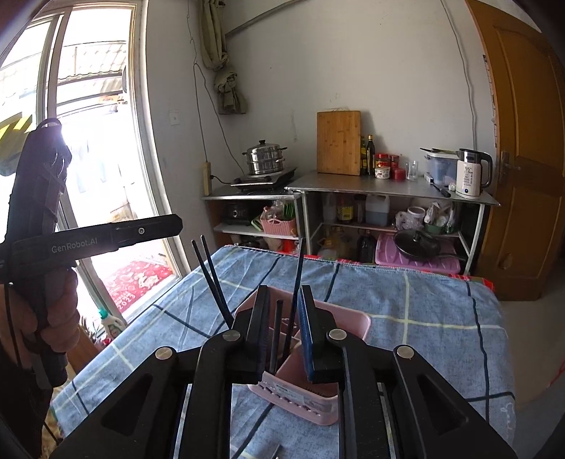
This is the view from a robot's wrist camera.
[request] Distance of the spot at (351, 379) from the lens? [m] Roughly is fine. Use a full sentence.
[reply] The camera sees the spot at (351, 379) at a depth of 0.05 metres.
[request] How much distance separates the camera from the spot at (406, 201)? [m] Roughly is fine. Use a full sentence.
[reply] Seen from the camera, the spot at (406, 201) lies at a depth of 1.33 metres.
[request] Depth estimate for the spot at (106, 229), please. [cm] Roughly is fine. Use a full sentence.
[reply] The spot at (106, 229) appears at a camera distance of 10 centimetres.
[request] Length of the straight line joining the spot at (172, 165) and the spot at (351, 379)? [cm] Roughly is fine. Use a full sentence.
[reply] The distance of the spot at (172, 165) from the spot at (351, 379) is about 146 centimetres.
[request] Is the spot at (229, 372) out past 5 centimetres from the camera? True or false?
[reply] true
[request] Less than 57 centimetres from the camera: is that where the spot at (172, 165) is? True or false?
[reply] false
